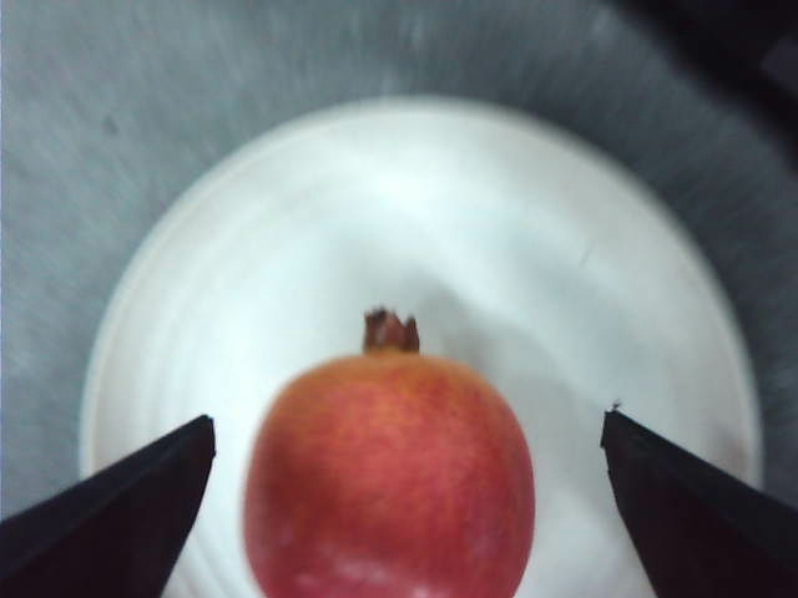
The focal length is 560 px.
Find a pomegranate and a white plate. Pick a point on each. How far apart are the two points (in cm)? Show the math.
Pomegranate: pixel (392, 491), depth ≈ 10.9 cm
White plate: pixel (541, 270), depth ≈ 18.5 cm
Difference across the image ≈ 6.6 cm
Depth difference = 18.5 - 10.9 = 7.6 cm
Total distance = √(difference across the image² + depth difference²) = √(6.6² + 7.6²) = 10.1 cm
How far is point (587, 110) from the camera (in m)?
0.189
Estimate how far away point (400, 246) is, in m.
0.194
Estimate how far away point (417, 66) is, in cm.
20.2
